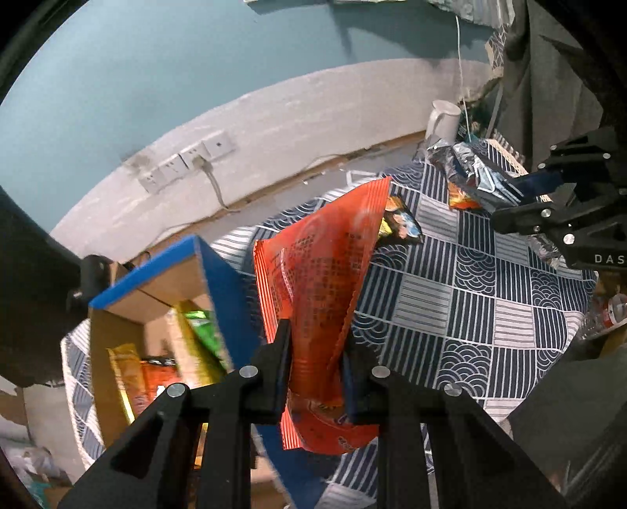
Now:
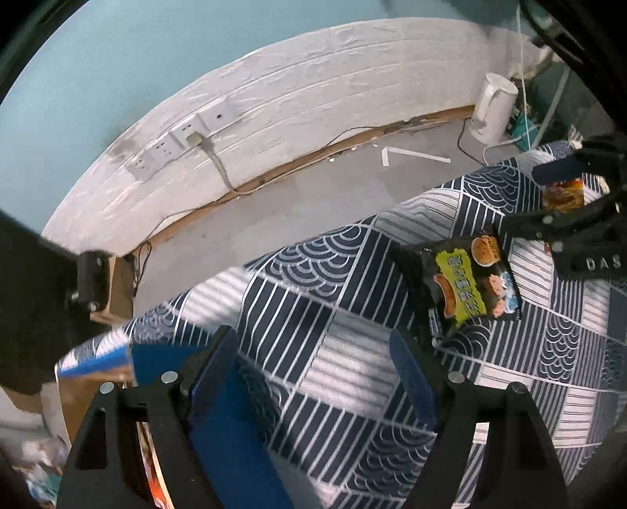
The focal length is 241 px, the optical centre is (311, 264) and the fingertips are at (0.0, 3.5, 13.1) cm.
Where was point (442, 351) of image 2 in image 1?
[372, 264]
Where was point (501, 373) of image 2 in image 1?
[421, 280]
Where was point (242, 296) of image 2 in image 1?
[250, 239]
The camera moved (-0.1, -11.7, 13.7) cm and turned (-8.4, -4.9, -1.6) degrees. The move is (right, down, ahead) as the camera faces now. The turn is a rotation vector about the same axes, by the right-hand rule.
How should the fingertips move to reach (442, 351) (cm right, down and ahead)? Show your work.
Match in image 1: (372, 264)
Lens distortion: too large to triangulate
Depth ~ 17.3 cm
Right of the camera ~ 11.1 cm
Down from the camera ~ 7.4 cm
From the fingertips = (right, down, depth) - fingertips = (11.1, 7.4, 17.3) - (0.0, 3.5, 13.1) = (11.1, 3.9, 4.2) cm
Between the fingers? no
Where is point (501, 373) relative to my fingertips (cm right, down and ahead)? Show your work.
Match in image 1: (421, 280)
Lens distortion: too large to triangulate
Depth ~ 15.3 cm
Right of the camera ~ 17.6 cm
Down from the camera ~ 10.1 cm
From the fingertips = (right, down, depth) - fingertips = (17.6, 10.1, 15.3) - (0.0, 3.5, 13.1) = (17.6, 6.6, 2.2) cm
Between the fingers? no
